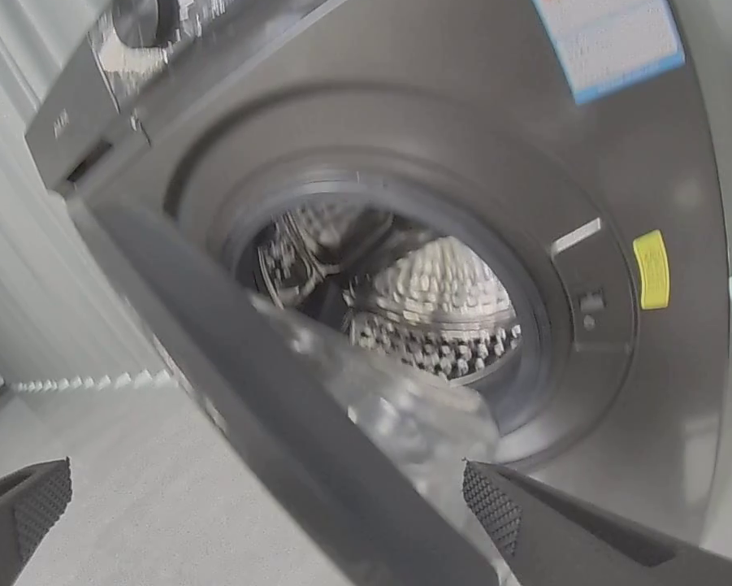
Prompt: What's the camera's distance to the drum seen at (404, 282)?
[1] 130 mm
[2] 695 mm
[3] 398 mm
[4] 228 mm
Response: [2]

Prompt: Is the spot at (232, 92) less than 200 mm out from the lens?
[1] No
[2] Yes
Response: [1]

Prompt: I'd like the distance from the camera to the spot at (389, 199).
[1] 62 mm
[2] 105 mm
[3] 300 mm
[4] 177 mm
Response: [3]

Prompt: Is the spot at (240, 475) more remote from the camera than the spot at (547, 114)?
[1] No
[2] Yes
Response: [2]

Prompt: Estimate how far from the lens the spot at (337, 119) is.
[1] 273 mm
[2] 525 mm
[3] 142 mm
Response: [1]

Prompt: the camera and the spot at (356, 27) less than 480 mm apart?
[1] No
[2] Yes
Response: [2]

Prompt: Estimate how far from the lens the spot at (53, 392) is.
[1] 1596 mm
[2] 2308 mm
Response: [2]

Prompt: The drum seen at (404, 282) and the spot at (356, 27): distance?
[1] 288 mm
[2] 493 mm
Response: [2]

